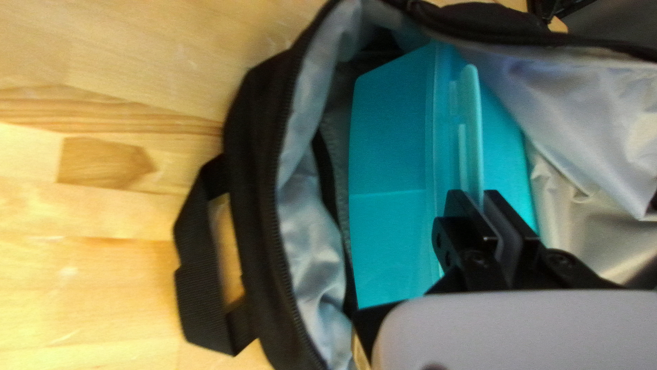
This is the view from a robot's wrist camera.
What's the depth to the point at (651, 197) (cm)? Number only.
20.1
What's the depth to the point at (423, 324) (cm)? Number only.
7.4
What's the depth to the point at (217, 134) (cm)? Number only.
24.8
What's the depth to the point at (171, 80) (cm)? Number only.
23.6
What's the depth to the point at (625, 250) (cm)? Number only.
21.8
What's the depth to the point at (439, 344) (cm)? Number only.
7.0
